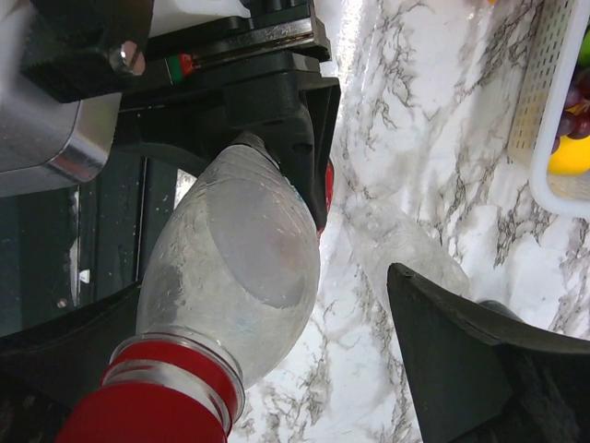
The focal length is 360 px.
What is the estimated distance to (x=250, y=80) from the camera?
10.3cm

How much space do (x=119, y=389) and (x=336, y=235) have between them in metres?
0.347

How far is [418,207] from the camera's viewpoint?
403mm

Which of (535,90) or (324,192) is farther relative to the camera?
(535,90)

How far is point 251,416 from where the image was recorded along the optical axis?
46.9 cm

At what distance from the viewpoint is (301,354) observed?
0.447 meters

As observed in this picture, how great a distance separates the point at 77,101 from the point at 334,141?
331mm

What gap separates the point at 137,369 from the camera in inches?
3.04

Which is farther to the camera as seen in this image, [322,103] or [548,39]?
[548,39]

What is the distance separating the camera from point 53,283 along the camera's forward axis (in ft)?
1.330

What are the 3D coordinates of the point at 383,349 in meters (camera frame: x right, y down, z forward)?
(0.107, 0.157, 0.450)

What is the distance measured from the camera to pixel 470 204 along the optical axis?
1.329 ft

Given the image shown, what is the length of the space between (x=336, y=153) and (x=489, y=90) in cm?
17.1

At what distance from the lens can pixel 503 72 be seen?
36.8 centimetres

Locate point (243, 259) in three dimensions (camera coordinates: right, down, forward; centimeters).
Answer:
(-1.6, 1.1, 10.9)

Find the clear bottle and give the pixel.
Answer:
[231,268]

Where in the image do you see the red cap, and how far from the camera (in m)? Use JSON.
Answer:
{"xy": [148, 416], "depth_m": 0.066}

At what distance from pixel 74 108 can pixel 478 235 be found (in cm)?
43.2

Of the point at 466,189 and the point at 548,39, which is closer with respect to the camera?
the point at 548,39
